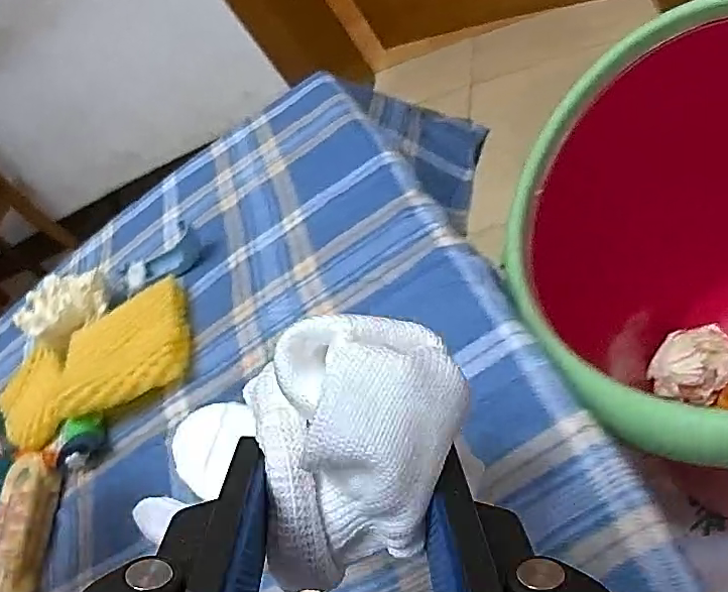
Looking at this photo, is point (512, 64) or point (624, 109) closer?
point (624, 109)

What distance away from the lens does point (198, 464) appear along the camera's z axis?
0.142 m

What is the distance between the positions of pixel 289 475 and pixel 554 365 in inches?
4.95

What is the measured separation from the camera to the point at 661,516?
0.508 ft

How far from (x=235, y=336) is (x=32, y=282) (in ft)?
7.138

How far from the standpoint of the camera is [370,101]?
496 mm

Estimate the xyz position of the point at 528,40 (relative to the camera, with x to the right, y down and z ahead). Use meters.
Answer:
(0.405, -0.623, 1.402)

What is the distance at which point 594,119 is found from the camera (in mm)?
319

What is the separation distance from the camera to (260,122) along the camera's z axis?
461 mm

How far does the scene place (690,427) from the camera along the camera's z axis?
0.180 m

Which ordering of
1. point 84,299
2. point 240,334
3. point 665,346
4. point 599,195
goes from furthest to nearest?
point 665,346 > point 84,299 > point 599,195 > point 240,334

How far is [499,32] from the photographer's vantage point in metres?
1.501

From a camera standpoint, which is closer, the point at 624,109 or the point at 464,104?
the point at 624,109

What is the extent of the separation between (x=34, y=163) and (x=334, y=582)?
2073 millimetres

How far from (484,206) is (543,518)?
100.7 centimetres

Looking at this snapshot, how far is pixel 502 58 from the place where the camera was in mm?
1412

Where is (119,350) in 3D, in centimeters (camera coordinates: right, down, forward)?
(-13.0, 2.9, 31.4)
